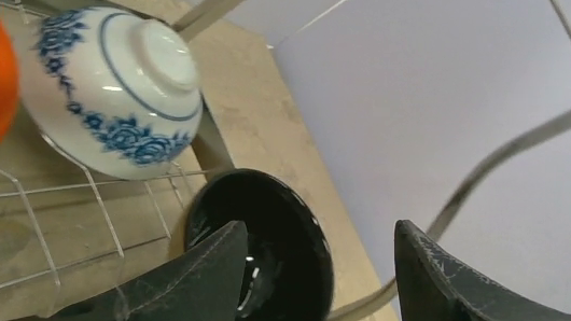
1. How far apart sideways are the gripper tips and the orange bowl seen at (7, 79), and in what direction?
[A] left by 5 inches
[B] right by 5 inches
[A]
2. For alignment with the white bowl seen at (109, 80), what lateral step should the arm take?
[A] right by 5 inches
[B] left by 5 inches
[B]
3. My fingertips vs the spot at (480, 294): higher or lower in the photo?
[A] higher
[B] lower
[A]
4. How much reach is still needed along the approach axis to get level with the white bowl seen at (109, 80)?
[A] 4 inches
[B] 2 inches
[A]
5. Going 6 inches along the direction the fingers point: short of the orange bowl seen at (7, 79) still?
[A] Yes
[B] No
[B]
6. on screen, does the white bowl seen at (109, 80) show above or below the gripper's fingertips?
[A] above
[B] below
[A]
